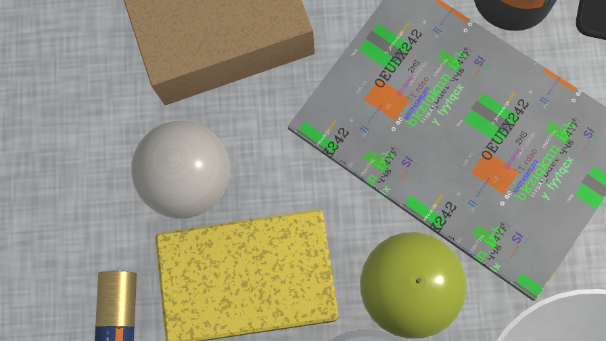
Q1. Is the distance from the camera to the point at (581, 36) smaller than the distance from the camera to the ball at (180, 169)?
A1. no

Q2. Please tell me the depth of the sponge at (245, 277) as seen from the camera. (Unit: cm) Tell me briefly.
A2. The camera is 52.7 cm from the sponge at (245, 277).

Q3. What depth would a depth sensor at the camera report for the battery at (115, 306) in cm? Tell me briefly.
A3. Its depth is about 53.2 cm.

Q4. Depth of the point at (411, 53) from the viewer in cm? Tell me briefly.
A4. I'd estimate 57.9 cm.

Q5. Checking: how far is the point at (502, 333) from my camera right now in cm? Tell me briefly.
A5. 52.0 cm or so.

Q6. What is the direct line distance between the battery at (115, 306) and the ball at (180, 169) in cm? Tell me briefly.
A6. Just about 10.5 cm.

